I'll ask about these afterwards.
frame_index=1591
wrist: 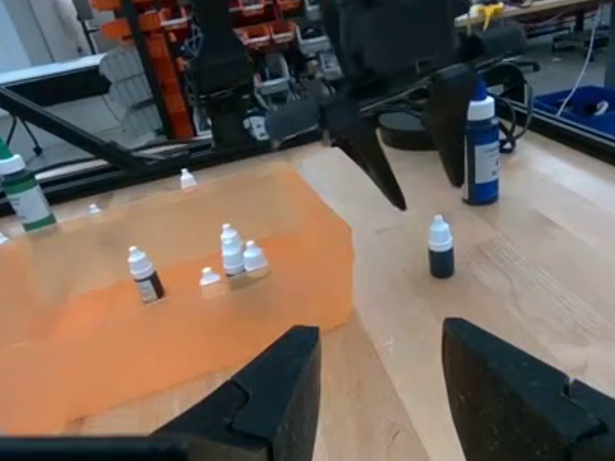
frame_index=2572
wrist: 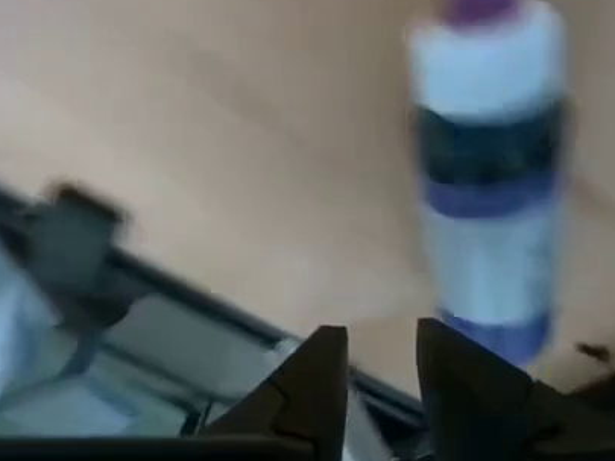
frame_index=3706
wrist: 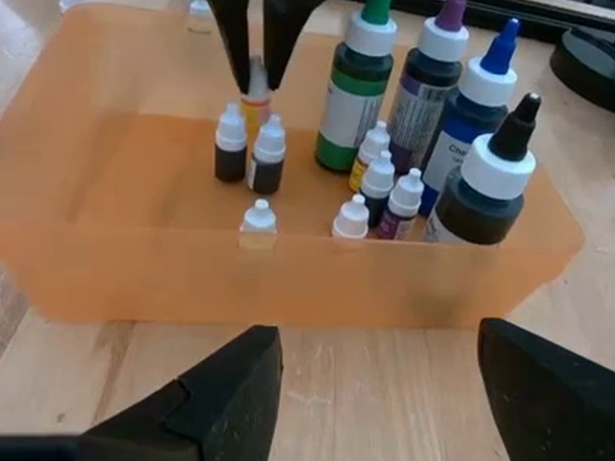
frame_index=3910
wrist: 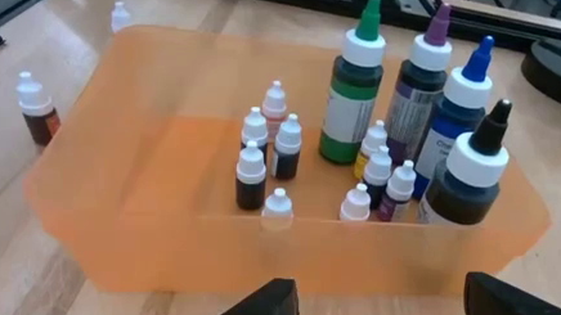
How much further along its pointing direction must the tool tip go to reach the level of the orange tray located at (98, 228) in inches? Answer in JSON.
{"estimate_in": 2.7}

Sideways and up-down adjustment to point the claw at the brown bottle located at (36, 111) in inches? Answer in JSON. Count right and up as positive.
{"right_in": -8.2, "up_in": 1.0}

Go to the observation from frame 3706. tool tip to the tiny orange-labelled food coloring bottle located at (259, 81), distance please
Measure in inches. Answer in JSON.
{"estimate_in": 8.4}

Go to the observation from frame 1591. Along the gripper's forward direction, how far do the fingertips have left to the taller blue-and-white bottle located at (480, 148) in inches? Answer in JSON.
{"estimate_in": 13.4}

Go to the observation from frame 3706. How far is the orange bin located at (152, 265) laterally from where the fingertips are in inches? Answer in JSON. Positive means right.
{"right_in": -3.2}

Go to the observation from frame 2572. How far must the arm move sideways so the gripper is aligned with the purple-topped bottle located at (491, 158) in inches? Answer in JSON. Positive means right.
{"right_in": 0.8}

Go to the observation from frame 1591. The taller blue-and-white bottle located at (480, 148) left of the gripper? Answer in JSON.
{"estimate": false}

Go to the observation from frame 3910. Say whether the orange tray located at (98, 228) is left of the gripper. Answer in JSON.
{"estimate": true}

